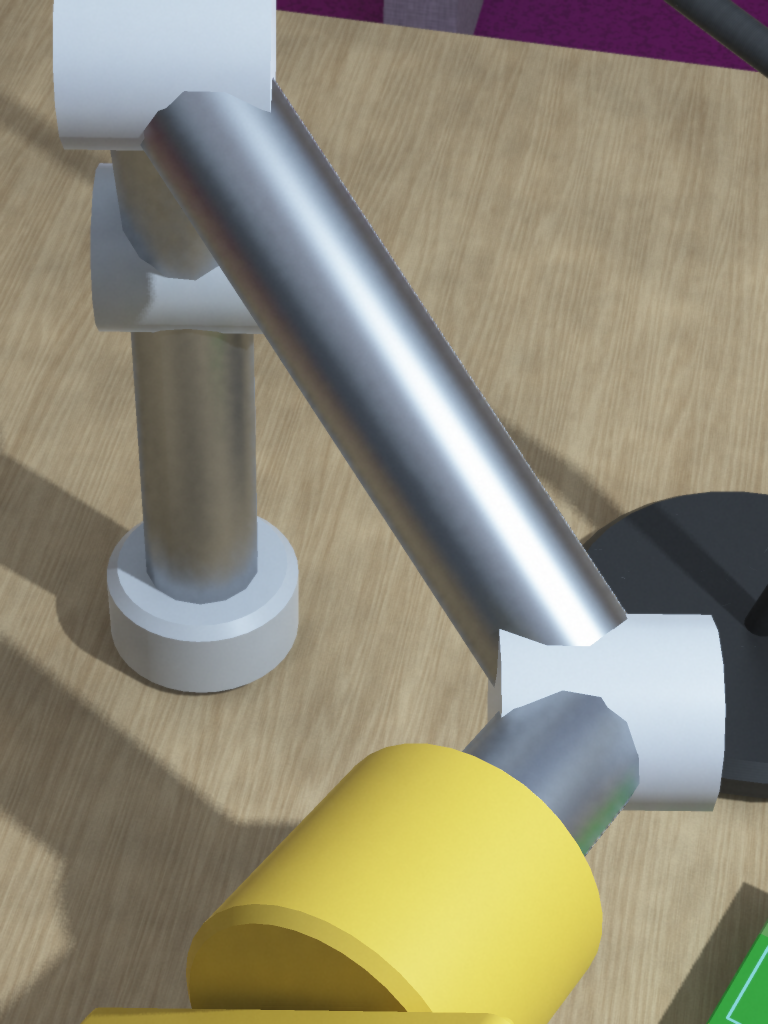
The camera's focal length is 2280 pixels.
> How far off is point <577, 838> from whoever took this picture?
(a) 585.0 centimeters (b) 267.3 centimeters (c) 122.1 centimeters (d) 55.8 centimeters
(d)
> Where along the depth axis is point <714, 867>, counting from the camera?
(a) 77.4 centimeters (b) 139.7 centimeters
(a)
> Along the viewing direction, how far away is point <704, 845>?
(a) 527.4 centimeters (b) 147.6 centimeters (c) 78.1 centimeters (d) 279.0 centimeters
(c)
